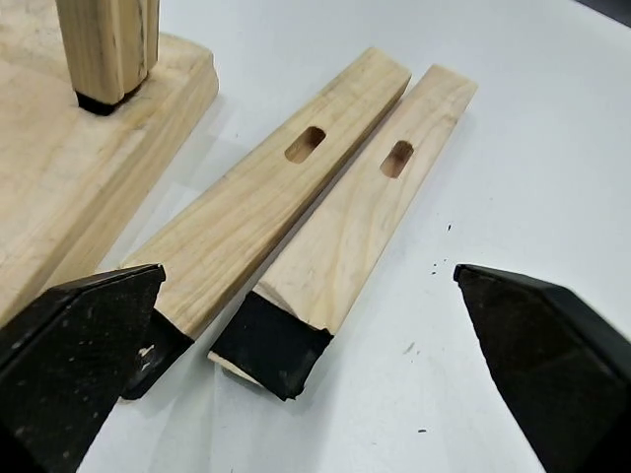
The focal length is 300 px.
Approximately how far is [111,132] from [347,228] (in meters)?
0.11

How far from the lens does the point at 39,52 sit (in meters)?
0.14

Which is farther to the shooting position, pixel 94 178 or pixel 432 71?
pixel 432 71

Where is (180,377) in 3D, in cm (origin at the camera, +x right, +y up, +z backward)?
(-5.0, -4.7, -11.5)

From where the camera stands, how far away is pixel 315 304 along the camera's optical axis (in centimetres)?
12.2

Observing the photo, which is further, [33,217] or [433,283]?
[433,283]

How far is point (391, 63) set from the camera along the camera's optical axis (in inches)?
7.85

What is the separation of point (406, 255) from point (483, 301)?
7.9 cm

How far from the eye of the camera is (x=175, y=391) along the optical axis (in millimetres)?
113

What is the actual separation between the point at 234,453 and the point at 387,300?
90 millimetres

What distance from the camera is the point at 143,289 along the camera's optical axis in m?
0.08

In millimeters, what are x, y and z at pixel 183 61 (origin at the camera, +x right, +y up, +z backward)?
(-64, 98, -152)

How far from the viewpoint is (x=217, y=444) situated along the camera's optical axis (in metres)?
0.11

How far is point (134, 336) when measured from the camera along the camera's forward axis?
0.267 feet

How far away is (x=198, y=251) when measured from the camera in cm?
12.2

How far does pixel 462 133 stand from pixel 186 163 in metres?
0.19

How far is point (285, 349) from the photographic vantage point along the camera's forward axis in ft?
0.38

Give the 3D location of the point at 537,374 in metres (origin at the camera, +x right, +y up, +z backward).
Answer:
(0.047, -0.025, -0.062)

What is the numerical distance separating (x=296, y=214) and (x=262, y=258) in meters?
0.03

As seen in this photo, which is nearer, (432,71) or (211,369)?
(211,369)

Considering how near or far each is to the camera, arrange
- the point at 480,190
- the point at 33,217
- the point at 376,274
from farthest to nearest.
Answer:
the point at 480,190
the point at 376,274
the point at 33,217

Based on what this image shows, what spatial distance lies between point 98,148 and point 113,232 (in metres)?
0.04

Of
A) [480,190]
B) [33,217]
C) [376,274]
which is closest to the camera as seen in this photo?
[33,217]
